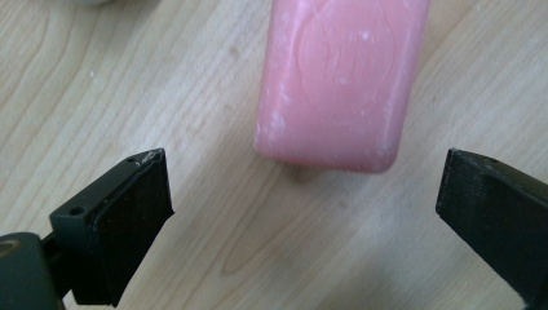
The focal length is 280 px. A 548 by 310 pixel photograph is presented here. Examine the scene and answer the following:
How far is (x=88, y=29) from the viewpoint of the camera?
11.8cm

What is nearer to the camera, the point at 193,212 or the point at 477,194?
the point at 477,194

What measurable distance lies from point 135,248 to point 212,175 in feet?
0.194

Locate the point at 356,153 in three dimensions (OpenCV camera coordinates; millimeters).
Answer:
(28, 0, 94)

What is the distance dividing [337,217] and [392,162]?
1.75 inches

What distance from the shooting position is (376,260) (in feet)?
0.436

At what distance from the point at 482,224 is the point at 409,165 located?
0.053 m

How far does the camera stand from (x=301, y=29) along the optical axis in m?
0.087

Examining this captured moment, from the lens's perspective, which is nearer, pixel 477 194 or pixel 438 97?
pixel 477 194

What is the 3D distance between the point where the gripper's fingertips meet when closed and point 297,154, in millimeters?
18

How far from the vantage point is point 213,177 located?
12.8 cm

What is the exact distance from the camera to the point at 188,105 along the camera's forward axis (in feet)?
0.402

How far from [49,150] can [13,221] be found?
41 millimetres

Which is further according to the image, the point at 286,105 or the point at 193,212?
the point at 193,212

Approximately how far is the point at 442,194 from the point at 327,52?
5.8 centimetres

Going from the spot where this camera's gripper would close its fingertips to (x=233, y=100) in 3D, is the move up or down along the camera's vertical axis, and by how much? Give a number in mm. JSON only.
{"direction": "up", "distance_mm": 30}

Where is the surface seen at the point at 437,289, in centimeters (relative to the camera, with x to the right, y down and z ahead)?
(8.1, 6.6, 13.5)

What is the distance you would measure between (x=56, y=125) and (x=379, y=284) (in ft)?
0.553

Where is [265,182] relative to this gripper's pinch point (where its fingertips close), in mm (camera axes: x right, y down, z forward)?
(-14, 6, 15)

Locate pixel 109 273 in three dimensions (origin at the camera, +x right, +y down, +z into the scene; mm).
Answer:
(-36, 26, 61)

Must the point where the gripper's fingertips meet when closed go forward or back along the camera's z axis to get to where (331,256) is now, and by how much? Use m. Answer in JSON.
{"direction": "forward", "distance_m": 0.020}

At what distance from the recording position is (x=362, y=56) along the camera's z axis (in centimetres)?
8.8

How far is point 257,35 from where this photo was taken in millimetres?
117

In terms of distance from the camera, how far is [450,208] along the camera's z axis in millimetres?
86

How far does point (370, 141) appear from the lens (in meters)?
0.092
